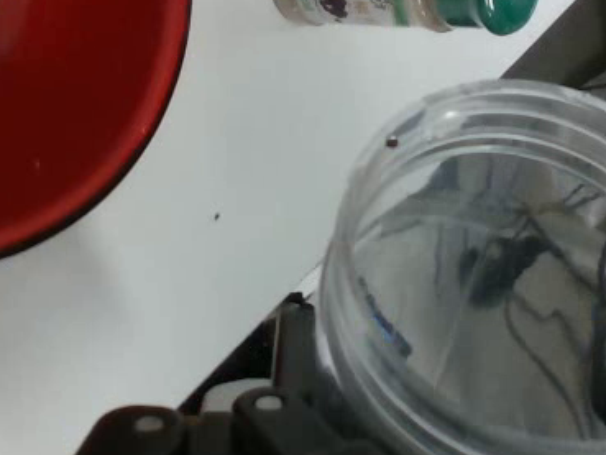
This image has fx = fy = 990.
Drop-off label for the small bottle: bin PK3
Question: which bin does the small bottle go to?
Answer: The small bottle goes to bin PK3.

Question: The point at [7, 339] or the point at [219, 288]: which one is farther away from the camera?
Answer: The point at [219, 288]

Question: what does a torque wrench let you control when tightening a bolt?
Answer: The tightening torque

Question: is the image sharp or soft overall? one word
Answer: Soft

Question: distance between the point at [265, 219] and the bowl at [89, 94] in millimeters?
Answer: 131 millimetres

Question: How far off is the bowl at [89, 94] from whoever took this picture in millimeters?
Answer: 300 millimetres

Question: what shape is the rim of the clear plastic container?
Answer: The rim is round.

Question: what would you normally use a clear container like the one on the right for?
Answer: It's normally used for storing things.

